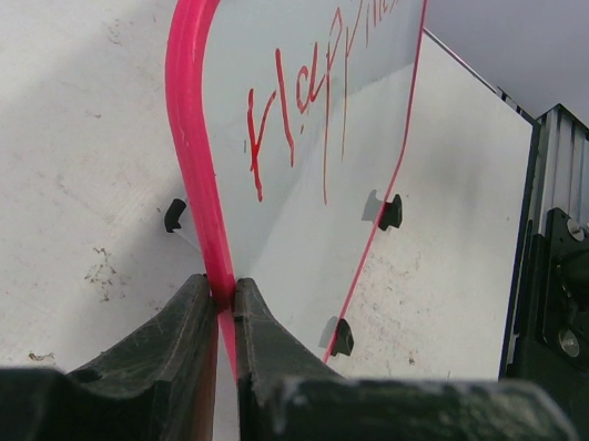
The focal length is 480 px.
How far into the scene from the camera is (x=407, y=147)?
0.538 m

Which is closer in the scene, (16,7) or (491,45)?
(16,7)

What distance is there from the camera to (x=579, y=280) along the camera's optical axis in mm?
546

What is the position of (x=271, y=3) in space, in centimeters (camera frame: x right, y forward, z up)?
(-0.7, 13.3, 6.0)

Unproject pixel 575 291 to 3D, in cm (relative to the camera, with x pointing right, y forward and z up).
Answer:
(30.1, 55.1, -7.8)

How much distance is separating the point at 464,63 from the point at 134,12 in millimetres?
481

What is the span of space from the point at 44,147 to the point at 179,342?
0.284 metres

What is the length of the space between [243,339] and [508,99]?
2.469 ft

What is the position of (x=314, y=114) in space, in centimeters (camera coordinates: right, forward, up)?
(0.7, 19.5, 4.2)

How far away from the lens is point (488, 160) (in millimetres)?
611

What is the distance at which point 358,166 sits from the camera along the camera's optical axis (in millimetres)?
305

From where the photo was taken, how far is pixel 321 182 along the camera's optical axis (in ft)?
0.757

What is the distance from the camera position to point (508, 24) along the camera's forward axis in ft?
2.326

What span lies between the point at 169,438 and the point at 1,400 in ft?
0.105

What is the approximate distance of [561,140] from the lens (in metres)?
0.729

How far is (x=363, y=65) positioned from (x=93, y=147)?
20.2 centimetres

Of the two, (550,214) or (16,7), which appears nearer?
(16,7)

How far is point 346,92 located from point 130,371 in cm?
18.8

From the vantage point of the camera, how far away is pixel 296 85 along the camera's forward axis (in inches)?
6.65

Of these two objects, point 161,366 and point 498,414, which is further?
point 161,366

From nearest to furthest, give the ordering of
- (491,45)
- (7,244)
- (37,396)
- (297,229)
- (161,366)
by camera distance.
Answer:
(37,396) → (161,366) → (297,229) → (7,244) → (491,45)

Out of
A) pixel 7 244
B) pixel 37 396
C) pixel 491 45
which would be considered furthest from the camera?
pixel 491 45

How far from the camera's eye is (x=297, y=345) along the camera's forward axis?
90mm
